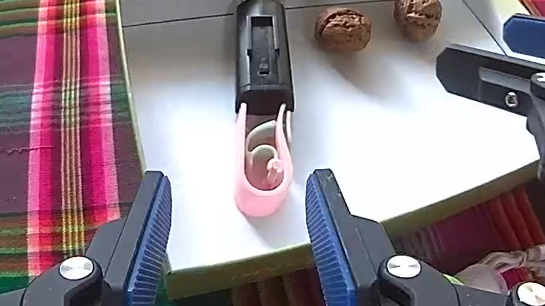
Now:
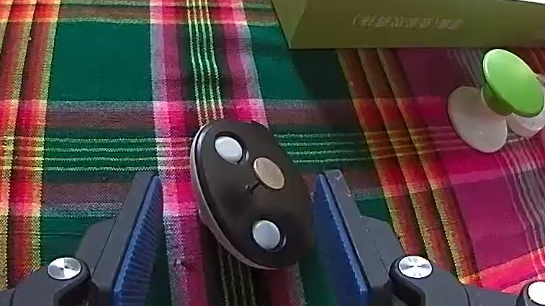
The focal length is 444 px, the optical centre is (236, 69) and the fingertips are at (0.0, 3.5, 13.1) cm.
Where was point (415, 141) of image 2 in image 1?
out of view
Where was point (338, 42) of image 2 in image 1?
[231, 285]
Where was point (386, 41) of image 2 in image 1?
[287, 272]
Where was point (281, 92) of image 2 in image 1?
out of view
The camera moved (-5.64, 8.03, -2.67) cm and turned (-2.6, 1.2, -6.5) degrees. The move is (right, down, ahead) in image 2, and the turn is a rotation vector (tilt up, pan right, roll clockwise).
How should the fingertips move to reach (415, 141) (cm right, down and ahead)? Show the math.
Same point in image 1: out of view, so can't triangulate
Depth by eye ≈ 16.1 cm
Right of the camera ≈ 6.9 cm
Down from the camera ≈ 2.8 cm
From the fingertips = (right, down, depth) − fingertips = (6.9, 2.8, 16.1) − (0.0, 3.5, 13.1) = (6.9, -0.7, 3.0) cm
Between the fingers? no
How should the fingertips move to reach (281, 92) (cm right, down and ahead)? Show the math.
Same point in image 1: out of view, so can't triangulate
Depth by eye ≈ 16.3 cm
Right of the camera = (x − centre x) × depth ÷ focal length = (281 − 236) × 16.3 ÷ 444 = 1.7 cm
Down from the camera = (y − centre y) × depth ÷ focal length = (92 − 69) × 16.3 ÷ 444 = 0.8 cm
From the fingertips = (right, down, depth) − fingertips = (1.7, 0.8, 16.3) − (0.0, 3.5, 13.1) = (1.7, -2.7, 3.2) cm
Between the fingers? no
